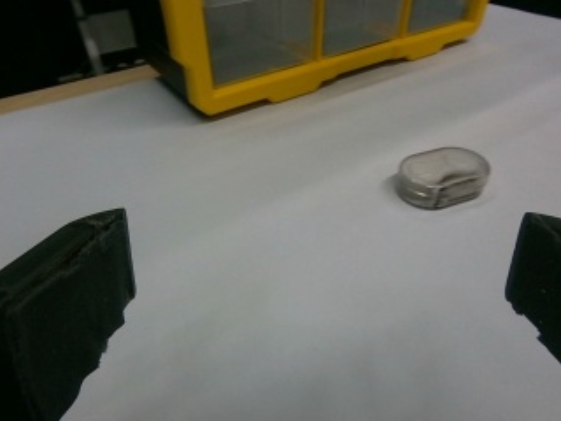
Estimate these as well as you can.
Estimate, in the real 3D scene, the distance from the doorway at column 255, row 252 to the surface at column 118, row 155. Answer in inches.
Not visible
Please determine how far apart the surface at column 23, row 81 and the surface at column 65, row 202 are. Answer in inches.
63.3 inches
Of the surface at column 495, row 156 and the surface at column 376, row 207, is the latter farther from the camera? Write 1 for yes and 0 for no.
0
I'd like the distance from the camera to the case at column 442, row 178. Answer in inches.
9.7 inches
Where in the image can you see the organiser?
column 307, row 44
